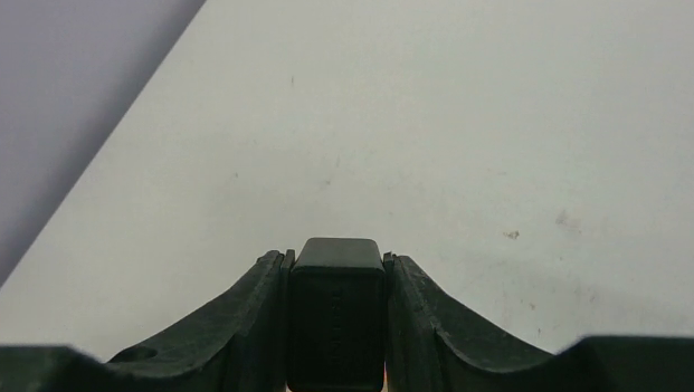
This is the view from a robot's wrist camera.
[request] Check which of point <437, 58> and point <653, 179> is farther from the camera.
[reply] Point <437, 58>
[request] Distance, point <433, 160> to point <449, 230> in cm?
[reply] 6.6 centimetres
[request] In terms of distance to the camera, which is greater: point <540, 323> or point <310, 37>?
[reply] Point <310, 37>
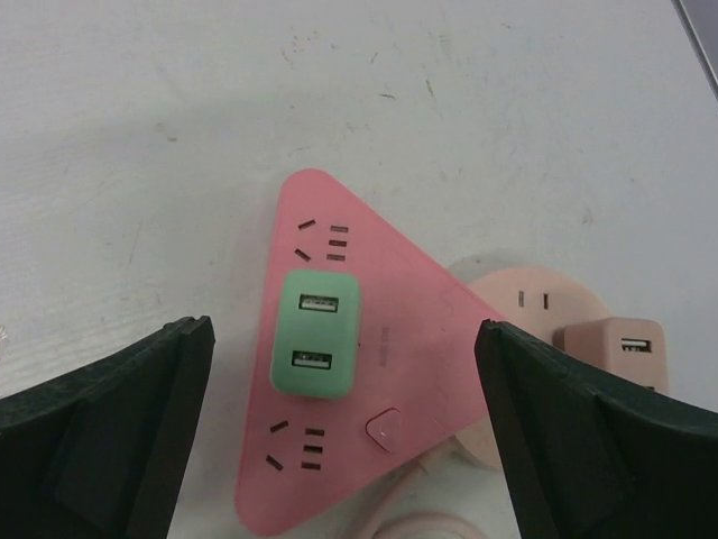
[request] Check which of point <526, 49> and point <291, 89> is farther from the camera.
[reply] Point <526, 49>
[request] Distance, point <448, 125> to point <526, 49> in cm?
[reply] 9.4 centimetres
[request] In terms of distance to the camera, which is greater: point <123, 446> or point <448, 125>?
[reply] Point <448, 125>
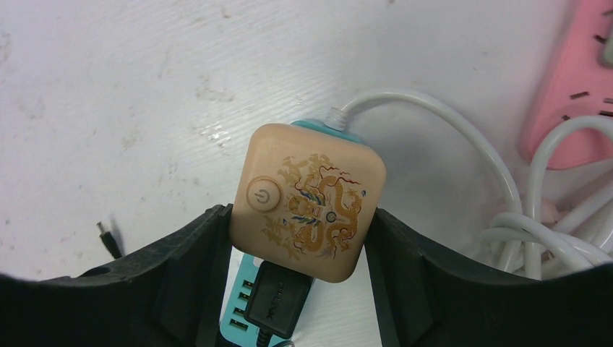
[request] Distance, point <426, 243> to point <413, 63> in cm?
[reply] 14.5 centimetres
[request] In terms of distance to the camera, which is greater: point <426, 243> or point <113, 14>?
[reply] Point <113, 14>
